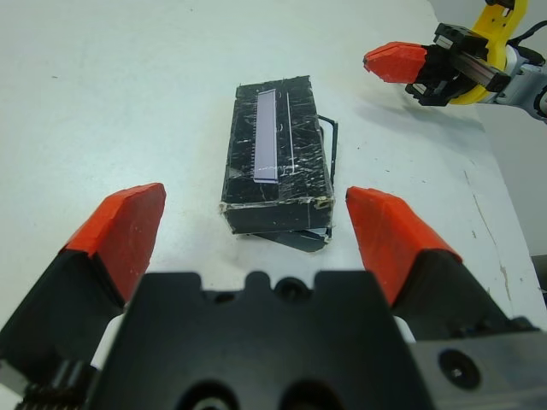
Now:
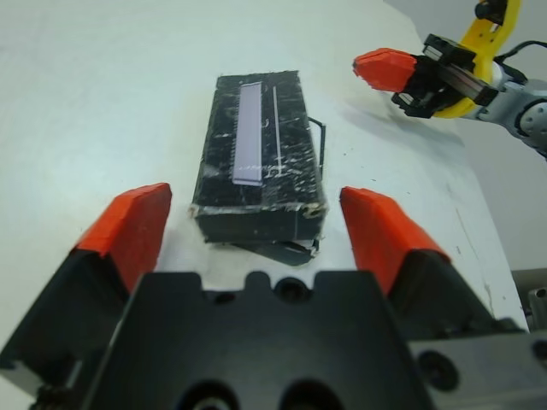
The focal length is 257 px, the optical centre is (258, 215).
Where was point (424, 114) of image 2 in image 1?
[439, 103]
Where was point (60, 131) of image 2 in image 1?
[108, 145]
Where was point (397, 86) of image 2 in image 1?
[409, 78]
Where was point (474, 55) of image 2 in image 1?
[487, 41]
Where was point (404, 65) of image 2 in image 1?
[414, 57]
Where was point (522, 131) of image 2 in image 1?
[542, 112]
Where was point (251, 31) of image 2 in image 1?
[265, 36]
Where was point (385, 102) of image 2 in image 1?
[400, 93]
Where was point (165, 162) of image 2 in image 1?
[195, 166]
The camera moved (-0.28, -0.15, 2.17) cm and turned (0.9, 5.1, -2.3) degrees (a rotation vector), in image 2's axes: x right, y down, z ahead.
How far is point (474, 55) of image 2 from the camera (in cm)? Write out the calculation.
In image 1: (487, 41)
Lens distortion: too large to triangulate
Depth by eye ≈ 21.6 cm
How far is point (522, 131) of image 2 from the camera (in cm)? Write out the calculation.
In image 1: (542, 112)
Lens distortion: too large to triangulate
Depth by eye ≈ 25.8 cm
